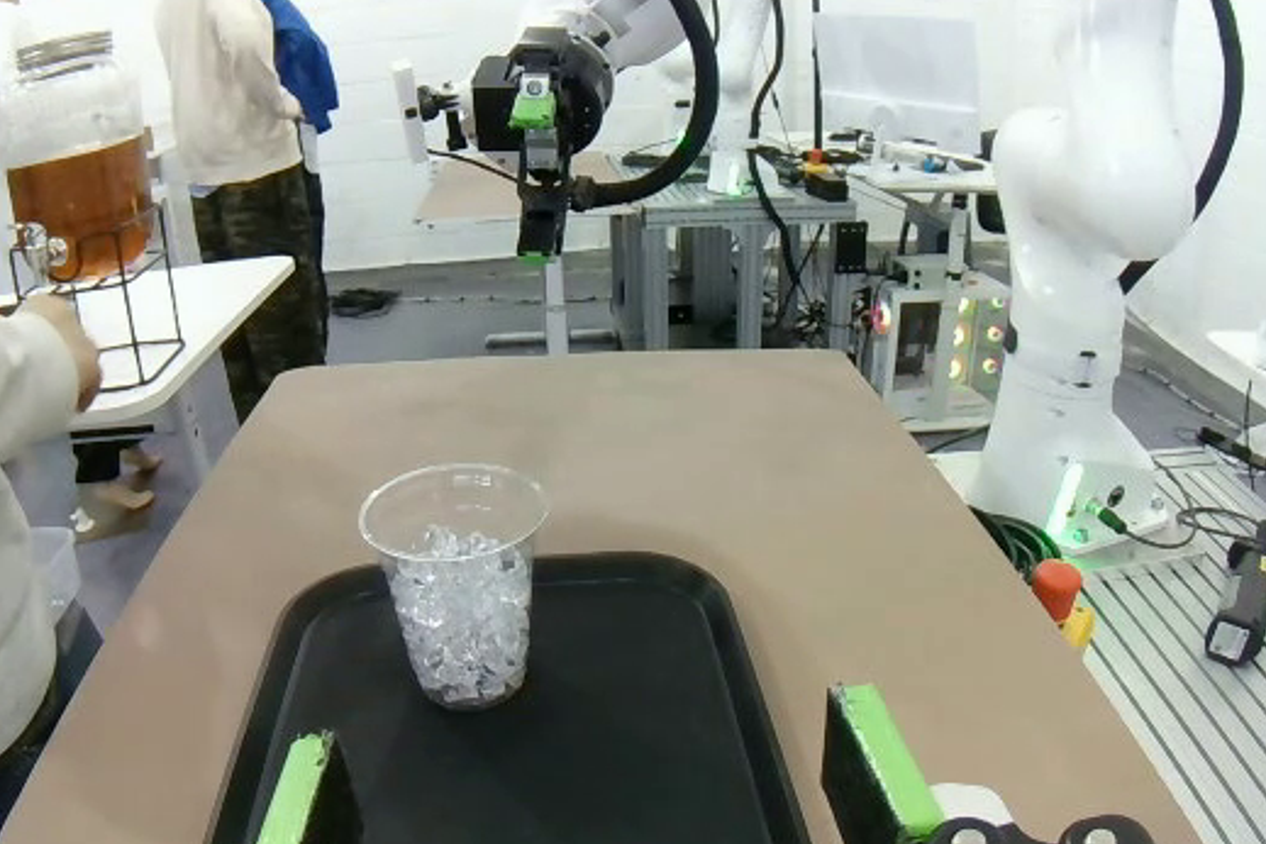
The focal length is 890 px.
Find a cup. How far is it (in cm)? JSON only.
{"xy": [457, 586], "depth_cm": 39.8}
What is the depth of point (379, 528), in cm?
42.3
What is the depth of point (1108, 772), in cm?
37.3
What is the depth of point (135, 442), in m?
2.48
